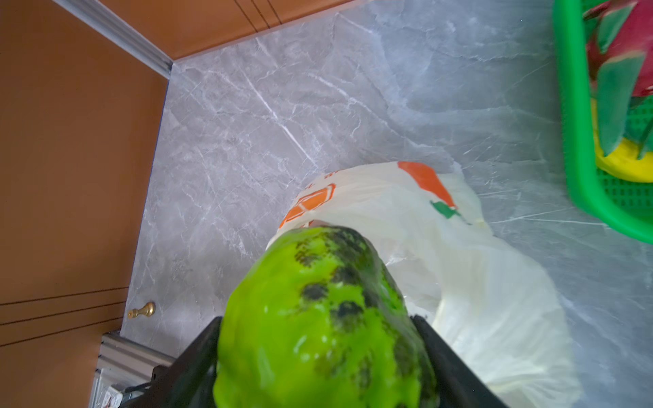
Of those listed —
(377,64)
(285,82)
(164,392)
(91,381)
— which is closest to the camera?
(164,392)

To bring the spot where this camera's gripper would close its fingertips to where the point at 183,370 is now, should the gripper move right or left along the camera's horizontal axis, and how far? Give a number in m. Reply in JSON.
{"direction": "left", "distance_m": 0.038}

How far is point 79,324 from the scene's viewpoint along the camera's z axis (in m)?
0.532

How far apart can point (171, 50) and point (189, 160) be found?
0.353 m

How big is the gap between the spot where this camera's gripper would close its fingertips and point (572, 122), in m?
0.311

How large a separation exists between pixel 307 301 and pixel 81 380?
32.56 inches

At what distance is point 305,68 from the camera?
19.26 inches

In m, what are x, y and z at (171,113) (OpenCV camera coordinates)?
(-0.413, -0.222, 0.640)

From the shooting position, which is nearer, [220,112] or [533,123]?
[533,123]

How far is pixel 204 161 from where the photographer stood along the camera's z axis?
557mm

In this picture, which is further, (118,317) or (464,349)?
(118,317)

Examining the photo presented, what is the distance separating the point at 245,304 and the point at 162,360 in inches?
23.96

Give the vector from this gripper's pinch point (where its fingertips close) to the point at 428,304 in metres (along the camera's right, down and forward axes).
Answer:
(0.157, 0.093, 0.235)

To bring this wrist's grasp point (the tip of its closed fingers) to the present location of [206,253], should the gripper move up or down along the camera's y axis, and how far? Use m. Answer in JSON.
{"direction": "down", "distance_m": 0.065}

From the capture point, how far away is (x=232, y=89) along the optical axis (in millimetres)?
565

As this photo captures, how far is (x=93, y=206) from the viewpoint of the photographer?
1.809 feet

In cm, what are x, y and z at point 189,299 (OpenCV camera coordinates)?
(-28.3, 20.8, 49.9)

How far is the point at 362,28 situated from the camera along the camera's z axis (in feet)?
1.492

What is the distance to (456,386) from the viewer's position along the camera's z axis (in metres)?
0.062

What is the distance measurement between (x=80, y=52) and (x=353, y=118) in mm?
659

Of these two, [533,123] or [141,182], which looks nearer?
[533,123]

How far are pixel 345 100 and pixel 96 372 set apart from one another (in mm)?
841

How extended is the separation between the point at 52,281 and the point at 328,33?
773 mm

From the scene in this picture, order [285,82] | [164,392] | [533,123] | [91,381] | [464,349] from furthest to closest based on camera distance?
[91,381] > [285,82] > [533,123] > [464,349] > [164,392]

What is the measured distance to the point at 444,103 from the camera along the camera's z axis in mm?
370

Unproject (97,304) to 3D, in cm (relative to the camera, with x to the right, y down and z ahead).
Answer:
(-54.6, 24.6, 56.2)

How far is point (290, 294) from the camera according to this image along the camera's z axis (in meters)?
0.065
